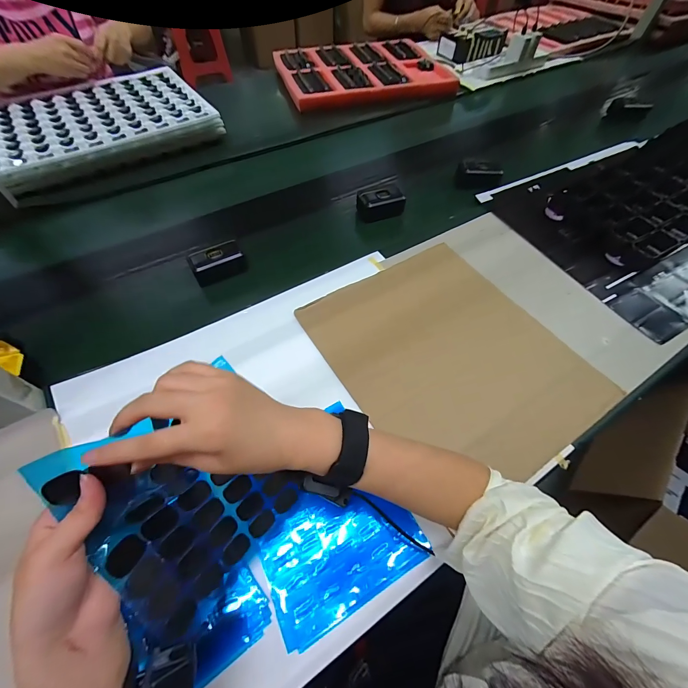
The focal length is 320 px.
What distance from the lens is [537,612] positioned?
0.657 ft

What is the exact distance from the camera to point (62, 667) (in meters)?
0.190

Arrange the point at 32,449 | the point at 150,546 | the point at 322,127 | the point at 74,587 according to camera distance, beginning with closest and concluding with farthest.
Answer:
the point at 74,587 < the point at 150,546 < the point at 32,449 < the point at 322,127

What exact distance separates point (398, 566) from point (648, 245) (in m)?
0.671

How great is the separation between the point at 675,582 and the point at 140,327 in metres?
0.632

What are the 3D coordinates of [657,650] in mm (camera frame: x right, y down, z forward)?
(139, 136, 143)

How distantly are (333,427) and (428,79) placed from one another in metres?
1.091

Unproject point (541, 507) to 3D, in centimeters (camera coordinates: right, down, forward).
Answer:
(15.4, 12.8, 25.2)

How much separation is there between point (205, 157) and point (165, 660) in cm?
89.6

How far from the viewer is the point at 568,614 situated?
18.8cm

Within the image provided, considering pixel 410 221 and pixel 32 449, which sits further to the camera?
pixel 410 221

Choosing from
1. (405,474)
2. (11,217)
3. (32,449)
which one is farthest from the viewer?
(11,217)

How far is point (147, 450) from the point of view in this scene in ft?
0.630

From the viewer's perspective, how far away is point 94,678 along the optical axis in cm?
19.8

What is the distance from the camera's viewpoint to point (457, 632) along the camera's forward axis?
0.359 metres

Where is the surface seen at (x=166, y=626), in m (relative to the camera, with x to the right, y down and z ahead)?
(-0.128, 0.204, 0.233)

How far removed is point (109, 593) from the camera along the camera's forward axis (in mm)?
213

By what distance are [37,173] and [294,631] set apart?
849mm

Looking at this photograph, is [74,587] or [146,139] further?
[146,139]

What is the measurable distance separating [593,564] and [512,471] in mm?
181

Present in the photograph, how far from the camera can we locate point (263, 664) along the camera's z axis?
0.901ft

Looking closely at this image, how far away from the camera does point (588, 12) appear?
1.317 metres

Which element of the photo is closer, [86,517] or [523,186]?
[86,517]
